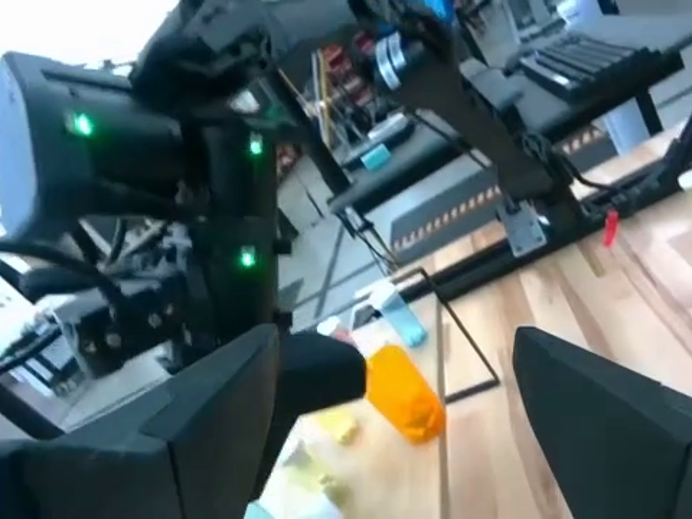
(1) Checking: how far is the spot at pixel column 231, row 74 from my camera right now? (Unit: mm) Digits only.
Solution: 237
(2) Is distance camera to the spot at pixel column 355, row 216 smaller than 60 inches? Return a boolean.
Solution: True
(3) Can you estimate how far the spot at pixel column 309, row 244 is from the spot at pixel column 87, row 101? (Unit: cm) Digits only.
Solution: 410.3
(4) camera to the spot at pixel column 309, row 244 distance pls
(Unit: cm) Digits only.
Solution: 428.8
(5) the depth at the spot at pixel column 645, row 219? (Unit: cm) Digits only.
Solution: 59.7
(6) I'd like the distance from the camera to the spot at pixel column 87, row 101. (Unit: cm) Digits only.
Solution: 19.1
